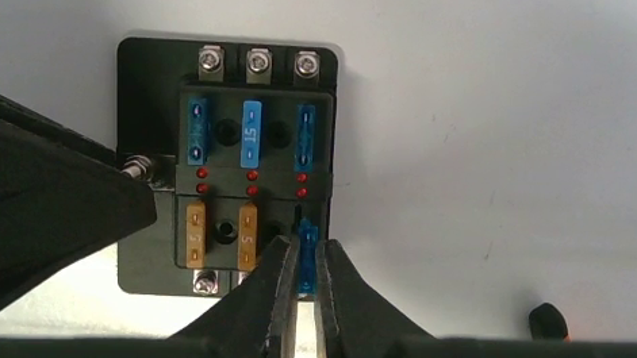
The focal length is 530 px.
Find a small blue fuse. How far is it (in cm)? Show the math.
Position in the image: (304, 149)
Endpoints: (303, 172), (307, 105)
Size in pixels = √((307 − 303)² + (172 − 105)²) = 67 px
True size ≈ 2.0 cm
Distance = focal length × true size / size in pixels = 530 × 2.0 / 67 = 15.8 cm
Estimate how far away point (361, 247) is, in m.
0.186
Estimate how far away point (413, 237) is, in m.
0.186
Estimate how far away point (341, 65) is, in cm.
17.6
